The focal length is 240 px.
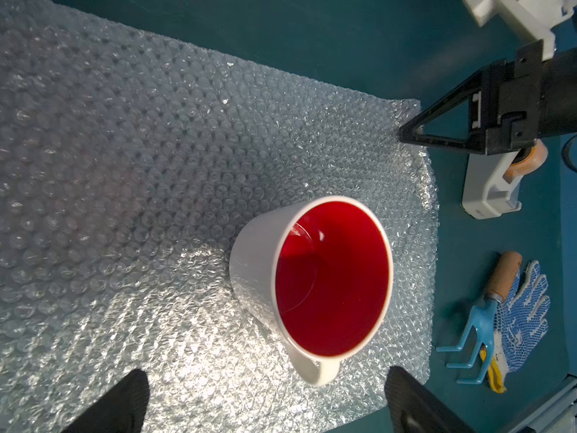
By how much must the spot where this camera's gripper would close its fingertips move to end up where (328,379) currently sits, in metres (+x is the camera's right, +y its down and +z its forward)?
(0.034, 0.048, 0.068)

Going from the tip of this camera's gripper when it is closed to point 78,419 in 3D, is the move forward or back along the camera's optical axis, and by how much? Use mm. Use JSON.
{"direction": "back", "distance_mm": 30}

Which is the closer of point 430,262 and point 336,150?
point 336,150

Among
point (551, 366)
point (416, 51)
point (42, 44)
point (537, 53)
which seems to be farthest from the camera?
point (551, 366)

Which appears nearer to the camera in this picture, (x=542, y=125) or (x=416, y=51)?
(x=542, y=125)

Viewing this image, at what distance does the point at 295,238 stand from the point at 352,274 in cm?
5.3

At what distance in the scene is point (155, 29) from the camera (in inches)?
6.30

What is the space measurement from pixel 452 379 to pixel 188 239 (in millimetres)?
372

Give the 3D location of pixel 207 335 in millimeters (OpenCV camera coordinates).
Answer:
(-61, 83, 173)

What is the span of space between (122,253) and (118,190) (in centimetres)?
3.8

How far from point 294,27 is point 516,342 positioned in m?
0.512

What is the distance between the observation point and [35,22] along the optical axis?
12.9cm

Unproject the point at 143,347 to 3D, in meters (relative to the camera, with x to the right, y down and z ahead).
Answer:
(-0.098, 0.082, 0.152)

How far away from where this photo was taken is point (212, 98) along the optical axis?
0.582 ft

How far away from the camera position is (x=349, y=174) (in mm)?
244

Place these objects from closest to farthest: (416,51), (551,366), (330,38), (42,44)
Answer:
(42,44) < (330,38) < (416,51) < (551,366)

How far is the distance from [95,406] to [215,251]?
0.370 ft

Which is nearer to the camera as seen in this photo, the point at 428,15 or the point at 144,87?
the point at 144,87

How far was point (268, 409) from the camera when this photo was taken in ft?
0.644

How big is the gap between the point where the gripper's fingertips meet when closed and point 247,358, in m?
0.111

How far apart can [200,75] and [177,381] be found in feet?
0.676

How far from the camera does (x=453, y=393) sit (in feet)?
1.077

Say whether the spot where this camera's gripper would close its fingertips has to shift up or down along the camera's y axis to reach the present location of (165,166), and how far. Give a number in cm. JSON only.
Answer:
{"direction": "up", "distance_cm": 8.5}

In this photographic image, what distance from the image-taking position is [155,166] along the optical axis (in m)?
0.158

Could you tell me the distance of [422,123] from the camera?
0.831 feet

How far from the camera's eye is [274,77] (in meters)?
0.205

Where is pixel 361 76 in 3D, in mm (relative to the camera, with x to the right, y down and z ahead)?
(72, -131, 254)
